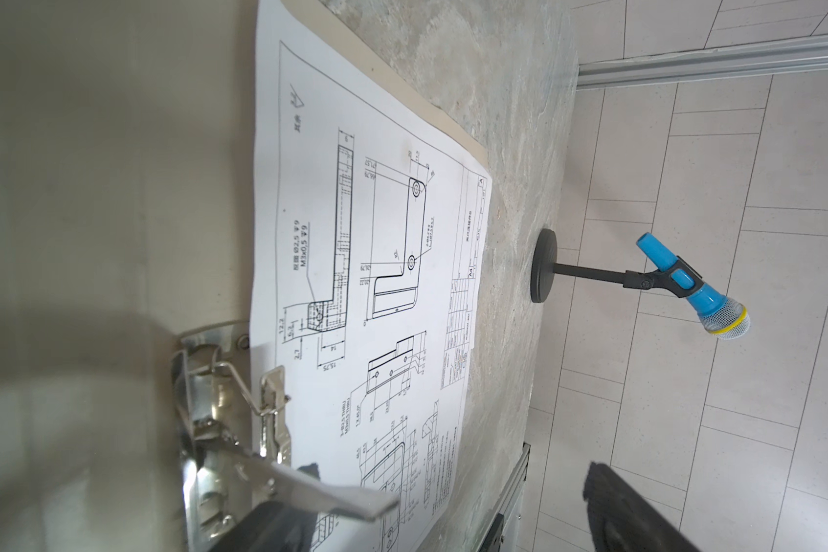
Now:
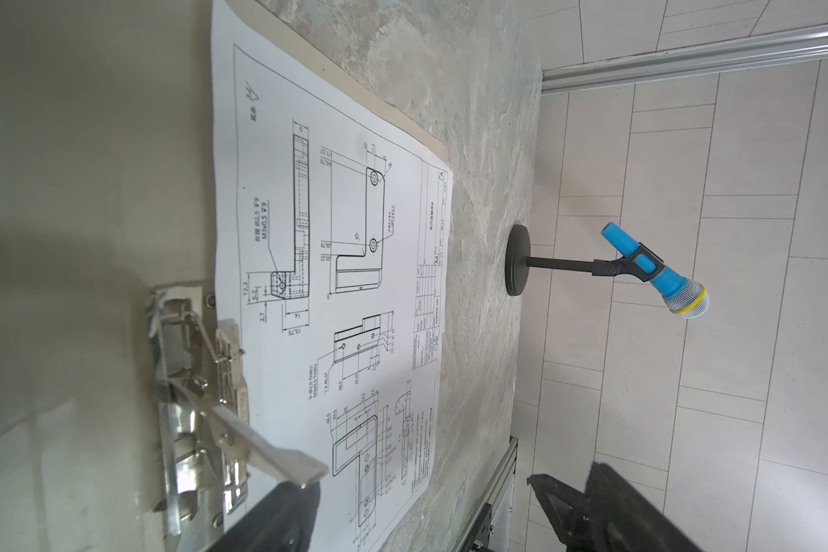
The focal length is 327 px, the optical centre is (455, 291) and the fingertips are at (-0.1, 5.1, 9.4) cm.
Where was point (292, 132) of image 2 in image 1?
[337, 143]
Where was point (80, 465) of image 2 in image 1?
[92, 545]
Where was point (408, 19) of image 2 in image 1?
[459, 10]
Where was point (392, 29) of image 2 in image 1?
[443, 21]
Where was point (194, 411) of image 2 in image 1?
[225, 469]
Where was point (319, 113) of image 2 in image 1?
[366, 119]
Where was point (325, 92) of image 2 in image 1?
[373, 94]
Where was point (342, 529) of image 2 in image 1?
out of view
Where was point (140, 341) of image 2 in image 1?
[162, 398]
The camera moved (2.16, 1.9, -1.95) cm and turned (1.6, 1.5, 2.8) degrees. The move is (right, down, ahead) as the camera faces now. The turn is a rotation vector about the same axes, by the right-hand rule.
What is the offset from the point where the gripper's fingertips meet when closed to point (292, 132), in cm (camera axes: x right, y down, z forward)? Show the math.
Match in image 1: (337, 143)
Lens distortion: small
With the camera's turn undone = (337, 143) rotated by (-1.6, -1.5, -2.8) degrees = (322, 159)
Disparity in x = 322 − 292 = 30 px
Pixels from centre = 322 − 455 = -133 px
Depth = (focal length × move right − pixels from centre × move ahead) ÷ disparity = (327 × 2.16 − (-133) × (-1.95)) ÷ 30 = (706.32 − 259.35) ÷ 30 = 446.97 ÷ 30 = 14.9 cm
Right of the camera ≈ -7.4 cm
Down from the camera ≈ -6.8 cm
From the fingertips = (right, down, depth) − fingertips = (-7.4, -6.8, 14.9) − (-0.1, 5.1, 9.4) = (-7.3, -11.9, 5.5) cm
Would the fingertips close on that exact spot? no
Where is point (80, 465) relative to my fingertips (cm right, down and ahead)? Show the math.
Match in image 1: (92, 545)
Lens distortion: small
With the camera's turn undone = (92, 545) rotated by (-1.6, -1.5, -2.8) degrees = (77, 587)
Disparity in y = 587 − 465 = 122 px
Pixels from centre = 587 − 291 = 296 px
Depth = (focal length × move down − pixels from centre × move ahead) ÷ disparity = (327 × 1.9 − 296 × (-1.95)) ÷ 122 = (621.3 − (-577.2)) ÷ 122 = 1198.5 ÷ 122 = 9.8 cm
Right of the camera ≈ -11.4 cm
Down from the camera ≈ 4.9 cm
From the fingertips = (right, down, depth) − fingertips = (-11.4, 4.9, 9.8) − (-0.1, 5.1, 9.4) = (-11.3, -0.2, 0.4) cm
Would the fingertips close on that exact spot? no
